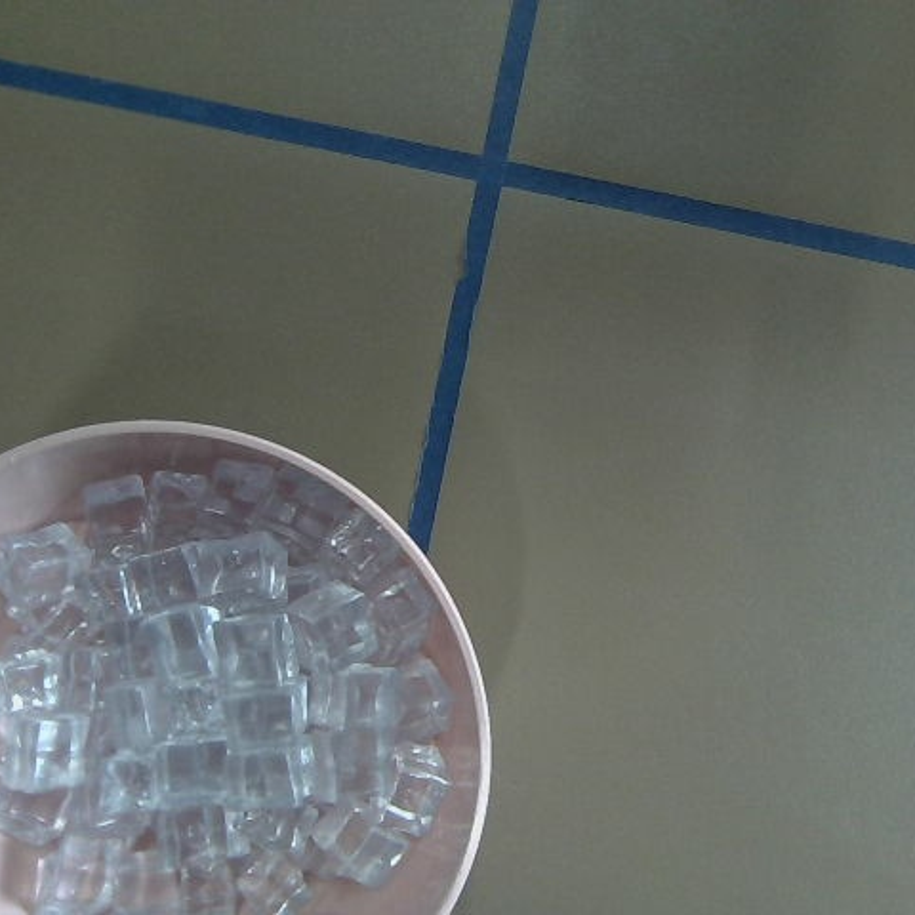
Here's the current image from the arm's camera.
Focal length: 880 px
the ice near (115, 504) longest visible dimension: 2.9 cm
the ice near (115, 504) breadth: 2.0 cm
depth to the ice near (115, 504): 30.8 cm
